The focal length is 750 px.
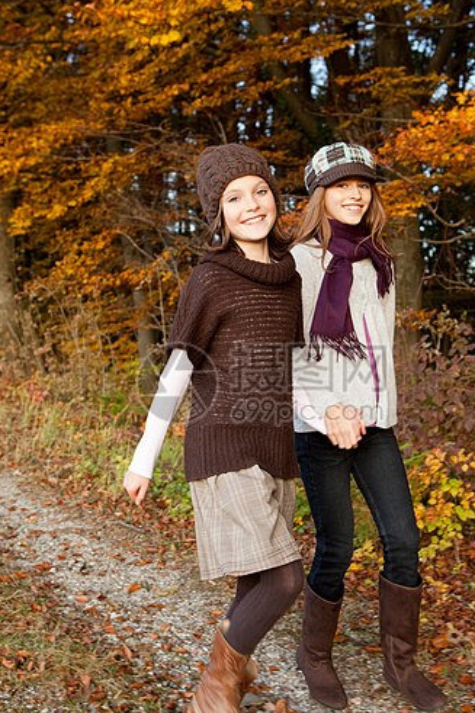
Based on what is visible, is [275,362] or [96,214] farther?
[96,214]

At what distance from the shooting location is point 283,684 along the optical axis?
123 inches

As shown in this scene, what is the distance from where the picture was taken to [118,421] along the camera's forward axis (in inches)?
282

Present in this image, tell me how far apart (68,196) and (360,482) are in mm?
8276

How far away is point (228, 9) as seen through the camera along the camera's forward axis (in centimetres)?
709

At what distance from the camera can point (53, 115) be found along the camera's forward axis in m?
10.4

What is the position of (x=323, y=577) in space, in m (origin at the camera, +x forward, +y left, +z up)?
(2.91, -0.34, -0.87)

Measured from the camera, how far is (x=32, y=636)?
3368 millimetres

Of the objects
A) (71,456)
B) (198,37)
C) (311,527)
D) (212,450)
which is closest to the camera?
(212,450)

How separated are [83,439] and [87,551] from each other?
2.02 metres

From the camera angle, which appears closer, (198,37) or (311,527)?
(311,527)

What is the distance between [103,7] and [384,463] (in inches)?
238

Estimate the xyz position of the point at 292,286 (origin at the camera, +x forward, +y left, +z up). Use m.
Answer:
(2.60, -0.19, 0.24)

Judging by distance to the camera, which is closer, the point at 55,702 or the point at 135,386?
the point at 55,702

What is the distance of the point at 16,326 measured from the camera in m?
11.3

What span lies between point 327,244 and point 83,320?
5389 millimetres

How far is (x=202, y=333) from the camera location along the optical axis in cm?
246

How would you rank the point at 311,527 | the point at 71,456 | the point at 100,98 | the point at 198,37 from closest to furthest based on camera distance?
1. the point at 311,527
2. the point at 71,456
3. the point at 198,37
4. the point at 100,98

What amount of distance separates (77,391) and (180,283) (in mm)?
1547

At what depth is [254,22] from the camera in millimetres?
9060

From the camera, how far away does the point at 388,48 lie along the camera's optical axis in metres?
8.93

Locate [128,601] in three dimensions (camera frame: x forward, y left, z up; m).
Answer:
(3.98, 0.58, -1.31)

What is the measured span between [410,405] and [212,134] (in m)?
7.05
